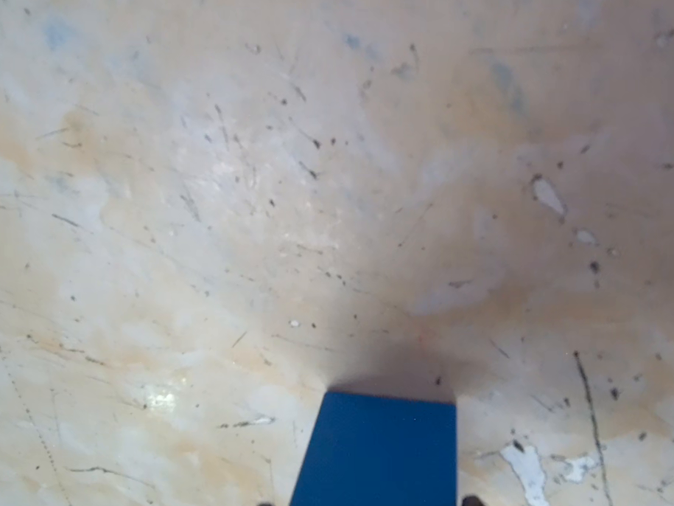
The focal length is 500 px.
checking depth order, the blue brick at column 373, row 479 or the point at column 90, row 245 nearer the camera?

The blue brick at column 373, row 479

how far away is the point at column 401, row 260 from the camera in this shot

About 0.103 m

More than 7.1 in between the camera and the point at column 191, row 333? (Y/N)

N

